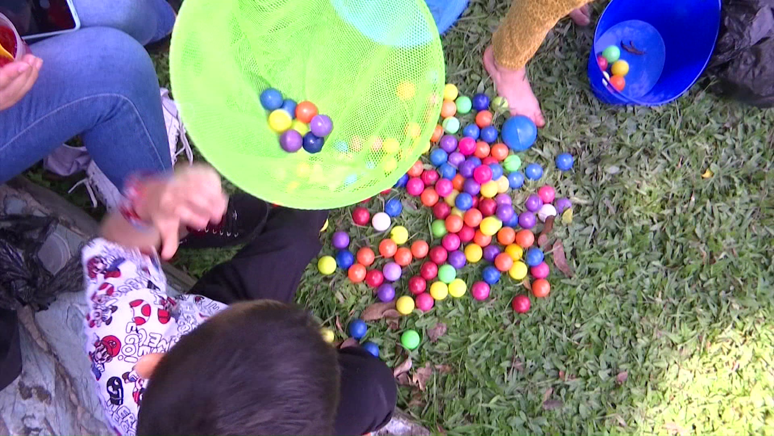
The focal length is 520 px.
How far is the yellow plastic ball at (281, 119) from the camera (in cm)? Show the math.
Edges: (279, 108), (279, 134)
Actual size ≈ 7.4 cm
Size in pixels = 134 - 108 = 26 px
Depth = focal length · actual size / size in pixels = 520 · 7.4 / 26 = 148.0 cm
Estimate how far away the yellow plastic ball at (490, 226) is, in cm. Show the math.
Edges: (479, 226), (502, 226)
Actual size ≈ 7.6 cm
Size in pixels = 502 - 479 = 23 px
Depth = focal length · actual size / size in pixels = 520 · 7.6 / 23 = 171.8 cm
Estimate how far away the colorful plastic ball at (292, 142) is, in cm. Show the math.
Edges: (279, 140), (303, 140)
Actual size ≈ 6.9 cm
Size in pixels = 303 - 279 = 24 px
Depth = focal length · actual size / size in pixels = 520 · 6.9 / 24 = 149.5 cm
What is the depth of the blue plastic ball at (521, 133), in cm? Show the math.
Edges: (500, 133), (537, 133)
Actual size ≈ 12.6 cm
Size in pixels = 537 - 500 = 37 px
Depth = focal length · actual size / size in pixels = 520 · 12.6 / 37 = 177.1 cm
